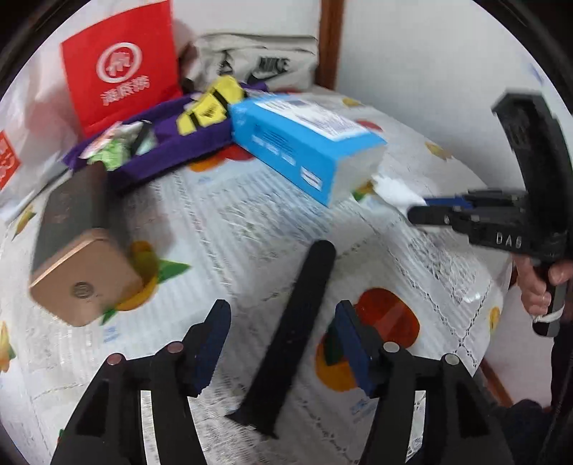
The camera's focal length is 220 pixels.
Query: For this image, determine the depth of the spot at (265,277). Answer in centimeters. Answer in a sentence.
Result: From the lens, the spot at (265,277) is about 15 cm away.
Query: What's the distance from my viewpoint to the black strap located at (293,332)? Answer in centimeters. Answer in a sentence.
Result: Relative to the camera, the black strap located at (293,332) sits at a depth of 13 cm.
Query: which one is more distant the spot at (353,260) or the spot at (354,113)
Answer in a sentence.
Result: Between the spot at (353,260) and the spot at (354,113), the more distant from the lens is the spot at (354,113).
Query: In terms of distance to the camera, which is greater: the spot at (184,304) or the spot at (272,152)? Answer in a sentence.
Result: Of the two, the spot at (184,304) and the spot at (272,152), the farther is the spot at (272,152).
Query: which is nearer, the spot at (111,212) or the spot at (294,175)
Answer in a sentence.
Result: Comparing how far the spot at (111,212) and the spot at (294,175) are from the camera, the nearer is the spot at (111,212).
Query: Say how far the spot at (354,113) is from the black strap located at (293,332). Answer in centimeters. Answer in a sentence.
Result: The 3D distance between the spot at (354,113) and the black strap located at (293,332) comes to 43 cm.
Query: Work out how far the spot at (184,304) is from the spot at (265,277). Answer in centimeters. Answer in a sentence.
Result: Taking depth into account, the spot at (184,304) and the spot at (265,277) are 6 cm apart.
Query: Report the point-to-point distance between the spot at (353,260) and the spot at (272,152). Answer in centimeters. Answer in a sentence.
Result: The spot at (353,260) and the spot at (272,152) are 13 cm apart.
